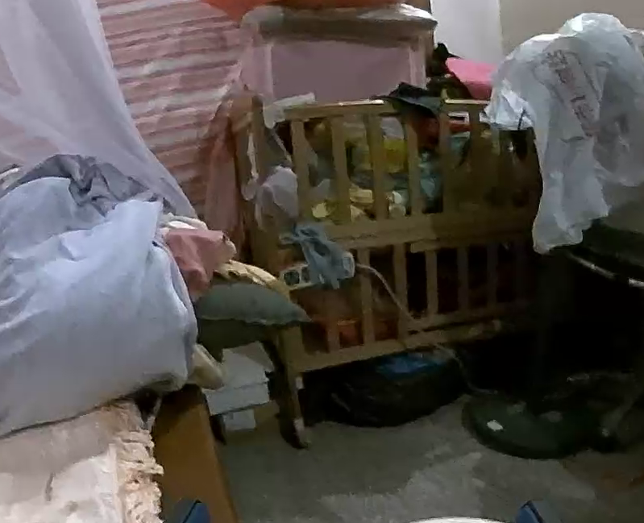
### depth of the point at <460, 32>
185cm

### What's the camera depth reading for the wooden crib seen at <416, 257>?
119cm

### need distance the wooden crib seen at <416, 257> to the point at <125, 404>
82cm

### how far away is the point at <460, 32> from the point at <220, 380>
180cm

### Tell me: the point at <125, 404> or the point at <220, 380>, which is nearer the camera?
The point at <125, 404>

### Compute the norm of the vector from the point at <117, 164> to the point at <427, 381>.
89cm

### Estimate, in the real 3D scene, the distance from the point at <608, 228> to the point at <325, 53>.
84cm

### In this picture, how far from the camera is the point at <325, 53>?
127cm

